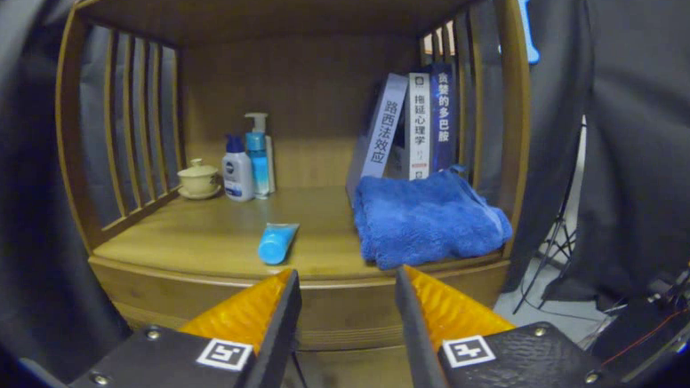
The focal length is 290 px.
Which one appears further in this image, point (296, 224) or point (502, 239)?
point (296, 224)

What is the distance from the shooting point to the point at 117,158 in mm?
337

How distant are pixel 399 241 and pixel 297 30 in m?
0.477

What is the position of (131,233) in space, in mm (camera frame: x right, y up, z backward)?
(-330, -81, -359)

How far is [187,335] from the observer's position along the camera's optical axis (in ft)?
0.231

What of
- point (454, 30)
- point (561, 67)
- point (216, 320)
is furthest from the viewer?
point (561, 67)

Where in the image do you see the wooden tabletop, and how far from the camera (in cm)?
[194,233], 38.2 cm

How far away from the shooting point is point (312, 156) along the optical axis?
1.973 ft

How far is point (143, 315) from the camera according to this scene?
29.2cm

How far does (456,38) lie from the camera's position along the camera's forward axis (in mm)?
367

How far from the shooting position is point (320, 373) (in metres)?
0.326

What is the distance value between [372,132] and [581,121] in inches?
32.23

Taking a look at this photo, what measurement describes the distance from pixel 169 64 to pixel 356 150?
46.0cm

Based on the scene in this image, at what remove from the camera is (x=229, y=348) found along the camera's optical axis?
6.9 centimetres

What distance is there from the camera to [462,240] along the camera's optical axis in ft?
0.892

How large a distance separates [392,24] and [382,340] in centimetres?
57.5

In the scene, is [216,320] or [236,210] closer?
[216,320]

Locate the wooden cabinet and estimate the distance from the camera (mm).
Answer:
(300, 9), 359 mm

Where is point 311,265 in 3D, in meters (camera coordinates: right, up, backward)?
(-0.036, -0.091, -0.310)
